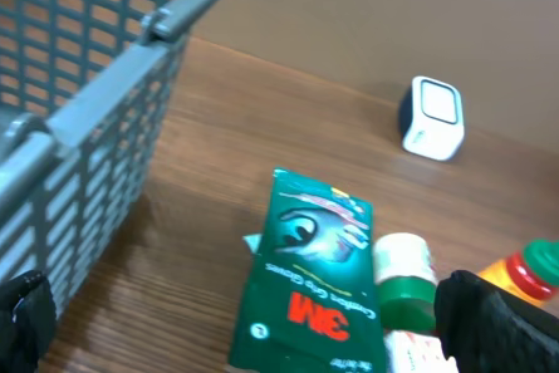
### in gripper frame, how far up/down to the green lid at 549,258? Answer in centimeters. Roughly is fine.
Down by 17 centimeters.

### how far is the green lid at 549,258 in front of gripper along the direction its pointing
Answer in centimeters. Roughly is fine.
20 centimeters.

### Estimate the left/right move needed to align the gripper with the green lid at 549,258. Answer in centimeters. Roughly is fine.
Right by 26 centimeters.

